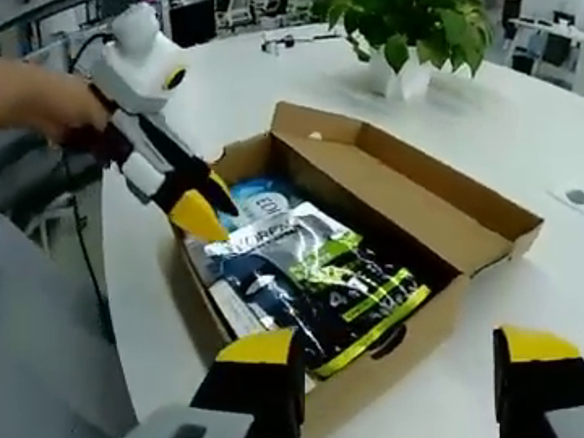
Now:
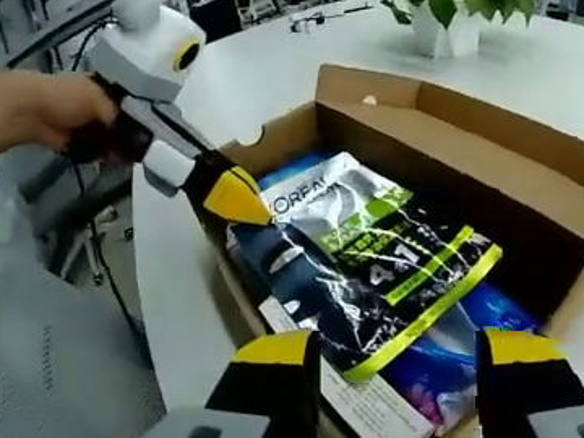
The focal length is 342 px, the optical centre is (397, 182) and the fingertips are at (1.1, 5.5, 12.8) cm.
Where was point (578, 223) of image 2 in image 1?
[453, 254]
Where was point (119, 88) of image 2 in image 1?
[114, 103]
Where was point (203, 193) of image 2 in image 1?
[169, 206]
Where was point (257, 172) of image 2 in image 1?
[216, 187]
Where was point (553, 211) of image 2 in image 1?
[436, 244]
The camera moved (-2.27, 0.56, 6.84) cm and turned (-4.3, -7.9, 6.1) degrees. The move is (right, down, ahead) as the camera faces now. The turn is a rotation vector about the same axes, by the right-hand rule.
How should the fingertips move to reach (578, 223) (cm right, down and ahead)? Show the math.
In image 1: (453, 254)
Lens distortion: too large to triangulate
Depth: about 18.0 cm
Right of the camera: about 10.6 cm
Down from the camera: about 2.4 cm
From the fingertips = (right, down, depth) - fingertips = (10.6, 2.4, 18.0) - (1.1, 5.5, 12.8) = (9.5, -3.1, 5.2) cm
Would closing now pinch that exact spot? no
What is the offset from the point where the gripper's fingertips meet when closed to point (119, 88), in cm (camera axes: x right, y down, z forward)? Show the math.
In image 1: (114, 103)
Lens distortion: too large to triangulate
Depth: about 16.6 cm
Right of the camera: about -18.7 cm
Down from the camera: about -6.3 cm
From the fingertips = (right, down, depth) - fingertips = (-18.7, -6.3, 16.6) - (1.1, 5.5, 12.8) = (-19.8, -11.8, 3.8) cm
Would closing now pinch that exact spot? no
